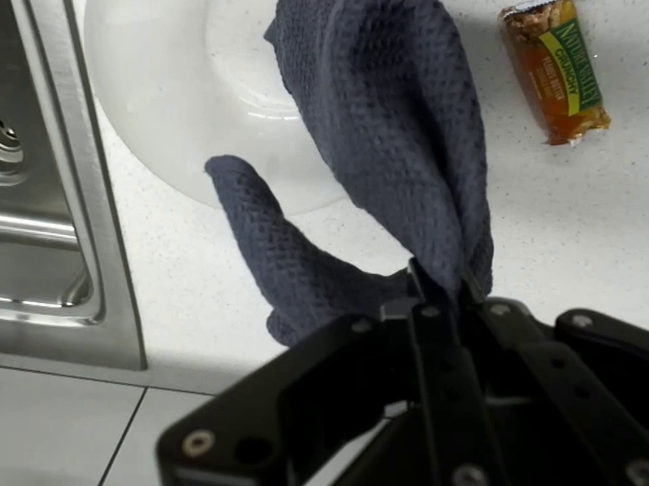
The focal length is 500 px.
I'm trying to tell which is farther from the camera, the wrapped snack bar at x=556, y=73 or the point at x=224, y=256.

point at x=224, y=256

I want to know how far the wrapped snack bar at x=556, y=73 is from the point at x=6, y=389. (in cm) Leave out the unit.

69.6

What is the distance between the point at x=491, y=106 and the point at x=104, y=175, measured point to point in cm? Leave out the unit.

34.4

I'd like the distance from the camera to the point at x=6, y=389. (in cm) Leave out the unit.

63.3

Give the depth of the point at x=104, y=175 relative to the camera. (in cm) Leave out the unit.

46.4

